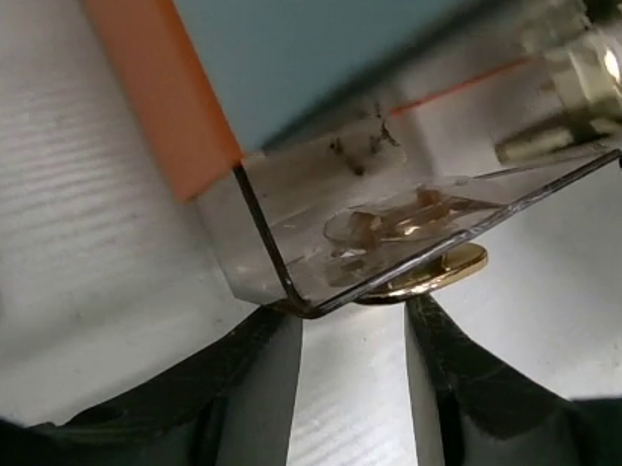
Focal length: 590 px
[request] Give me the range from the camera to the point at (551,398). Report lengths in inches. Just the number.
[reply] 3.0
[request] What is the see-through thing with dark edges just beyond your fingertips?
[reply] A clear plastic container, perhaps a drawer
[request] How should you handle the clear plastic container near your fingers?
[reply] Move it gently and keep it level so the small things inside don't spill or shift.
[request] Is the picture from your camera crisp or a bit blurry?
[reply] A bit blurry
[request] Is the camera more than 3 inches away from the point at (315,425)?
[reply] Yes.
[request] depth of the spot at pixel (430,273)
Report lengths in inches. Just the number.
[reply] 5.3
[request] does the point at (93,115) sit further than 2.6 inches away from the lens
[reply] Yes.
